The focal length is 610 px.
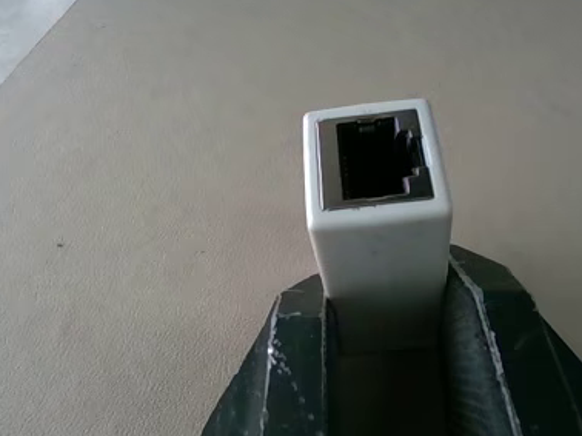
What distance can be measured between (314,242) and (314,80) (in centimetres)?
7.6

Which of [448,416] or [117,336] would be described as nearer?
[448,416]

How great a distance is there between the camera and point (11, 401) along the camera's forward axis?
0.098m

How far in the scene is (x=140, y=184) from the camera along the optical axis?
12.8 centimetres

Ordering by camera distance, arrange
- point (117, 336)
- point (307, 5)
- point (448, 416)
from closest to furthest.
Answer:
point (448, 416) < point (117, 336) < point (307, 5)

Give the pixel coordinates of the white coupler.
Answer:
(374, 199)

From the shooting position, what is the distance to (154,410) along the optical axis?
94mm

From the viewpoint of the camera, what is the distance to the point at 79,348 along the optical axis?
103mm

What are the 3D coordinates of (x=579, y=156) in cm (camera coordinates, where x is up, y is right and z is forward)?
(1.3, 5.9, 12.1)

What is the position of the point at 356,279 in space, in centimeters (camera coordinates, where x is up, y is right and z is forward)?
(-0.8, 0.9, 8.2)

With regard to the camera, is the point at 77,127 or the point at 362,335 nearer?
the point at 362,335

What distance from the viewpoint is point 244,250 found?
0.370ft

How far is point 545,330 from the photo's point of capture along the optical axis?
0.067m

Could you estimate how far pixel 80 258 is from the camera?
0.382 feet

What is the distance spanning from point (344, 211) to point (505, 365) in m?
0.026

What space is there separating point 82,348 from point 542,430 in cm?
7.5

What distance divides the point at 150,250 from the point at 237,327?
2.6cm

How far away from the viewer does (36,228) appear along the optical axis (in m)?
0.123
